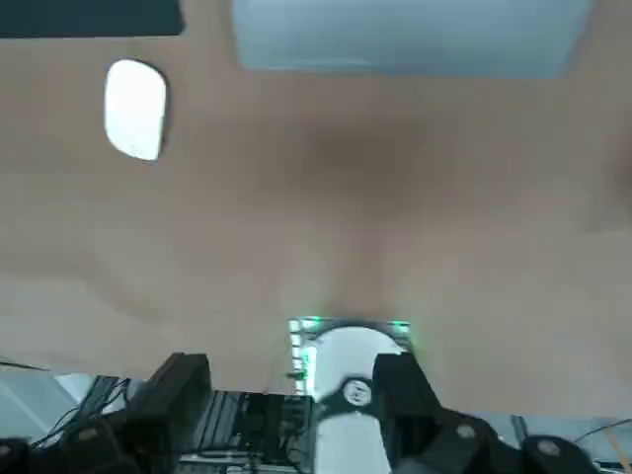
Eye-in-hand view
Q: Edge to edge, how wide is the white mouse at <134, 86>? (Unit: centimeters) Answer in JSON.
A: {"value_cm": 6.5}
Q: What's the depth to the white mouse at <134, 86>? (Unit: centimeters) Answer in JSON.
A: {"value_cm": 38.8}
